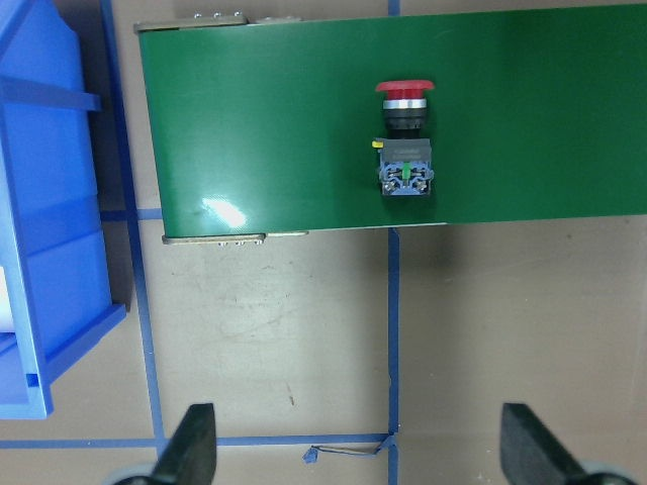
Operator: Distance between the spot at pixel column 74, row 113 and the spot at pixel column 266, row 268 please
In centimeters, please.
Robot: 20.5 cm
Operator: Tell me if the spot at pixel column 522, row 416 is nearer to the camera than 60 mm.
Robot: no
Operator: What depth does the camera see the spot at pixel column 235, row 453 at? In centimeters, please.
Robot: 48.2 cm
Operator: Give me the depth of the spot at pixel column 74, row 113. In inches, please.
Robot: 14.9 in
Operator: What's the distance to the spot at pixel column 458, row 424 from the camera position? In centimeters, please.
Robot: 47.3 cm
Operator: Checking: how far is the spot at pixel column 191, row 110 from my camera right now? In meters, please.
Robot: 0.344 m
